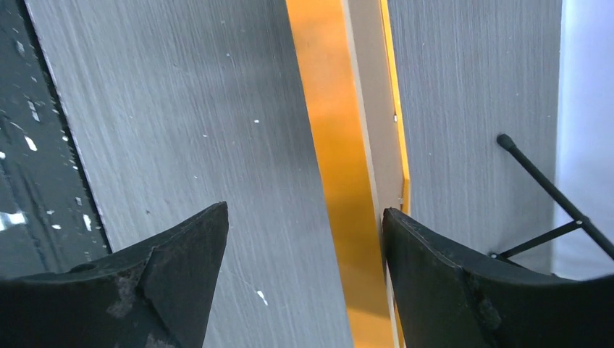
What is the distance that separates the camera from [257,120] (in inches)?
14.84

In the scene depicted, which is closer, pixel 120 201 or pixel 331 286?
pixel 120 201

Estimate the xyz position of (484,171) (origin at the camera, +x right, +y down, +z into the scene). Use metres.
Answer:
(0.286, -0.006, 0.506)

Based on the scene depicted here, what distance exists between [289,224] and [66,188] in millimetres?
252

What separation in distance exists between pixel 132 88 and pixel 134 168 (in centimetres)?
8.7

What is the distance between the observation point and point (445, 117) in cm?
46.2

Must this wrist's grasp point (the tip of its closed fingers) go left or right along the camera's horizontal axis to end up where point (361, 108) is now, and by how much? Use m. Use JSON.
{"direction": "right", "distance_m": 0.023}

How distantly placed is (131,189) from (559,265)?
75.9cm

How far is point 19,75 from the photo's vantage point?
0.976 ft

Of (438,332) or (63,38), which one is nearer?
(438,332)

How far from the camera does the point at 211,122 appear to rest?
36.1cm

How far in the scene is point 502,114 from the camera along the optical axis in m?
0.495

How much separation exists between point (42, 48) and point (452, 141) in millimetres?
513

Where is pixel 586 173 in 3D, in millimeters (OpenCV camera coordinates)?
(480, -3, 537)

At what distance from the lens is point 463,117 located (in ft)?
1.550

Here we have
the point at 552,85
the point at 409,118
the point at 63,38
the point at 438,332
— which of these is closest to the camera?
the point at 438,332

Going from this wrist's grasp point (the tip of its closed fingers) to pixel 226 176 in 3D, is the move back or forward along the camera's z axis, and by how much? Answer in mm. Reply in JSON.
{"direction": "forward", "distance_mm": 229}

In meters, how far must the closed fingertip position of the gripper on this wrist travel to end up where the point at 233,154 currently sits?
0.247

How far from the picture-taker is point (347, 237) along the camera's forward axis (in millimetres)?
134

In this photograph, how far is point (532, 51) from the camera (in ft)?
1.606

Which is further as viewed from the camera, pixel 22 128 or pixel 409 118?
pixel 409 118

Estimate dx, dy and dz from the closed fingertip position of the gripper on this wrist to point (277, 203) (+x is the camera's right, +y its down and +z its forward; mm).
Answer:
(-37, 20, 256)

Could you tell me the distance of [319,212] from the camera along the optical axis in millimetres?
427

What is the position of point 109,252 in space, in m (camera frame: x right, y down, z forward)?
(-0.227, 0.088, 0.354)

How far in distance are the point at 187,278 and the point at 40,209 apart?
328 mm

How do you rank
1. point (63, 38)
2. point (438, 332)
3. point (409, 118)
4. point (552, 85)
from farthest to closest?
point (552, 85), point (409, 118), point (63, 38), point (438, 332)

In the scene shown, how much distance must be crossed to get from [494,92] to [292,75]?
12.81 inches
